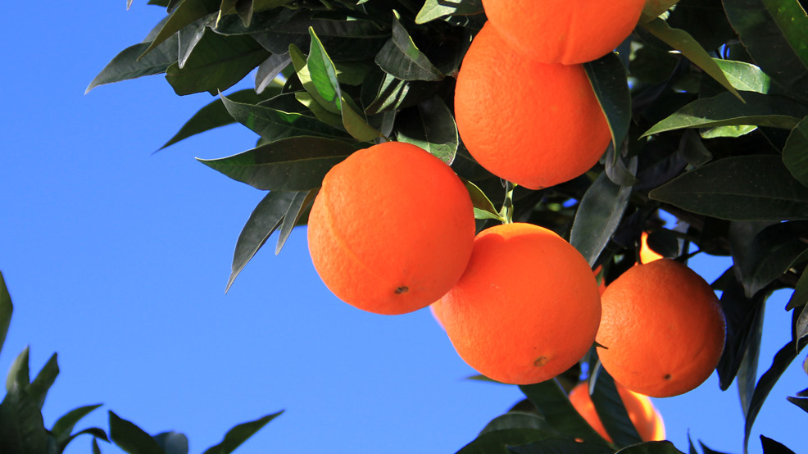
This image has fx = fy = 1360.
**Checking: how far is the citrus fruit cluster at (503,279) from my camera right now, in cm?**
62.8 centimetres

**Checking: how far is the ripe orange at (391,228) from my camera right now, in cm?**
59.0 centimetres

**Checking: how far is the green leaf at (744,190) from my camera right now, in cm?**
67.3 centimetres

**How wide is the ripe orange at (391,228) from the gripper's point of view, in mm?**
75 millimetres

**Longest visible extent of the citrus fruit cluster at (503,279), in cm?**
19.7 centimetres

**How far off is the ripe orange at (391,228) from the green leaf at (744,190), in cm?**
18.8 centimetres

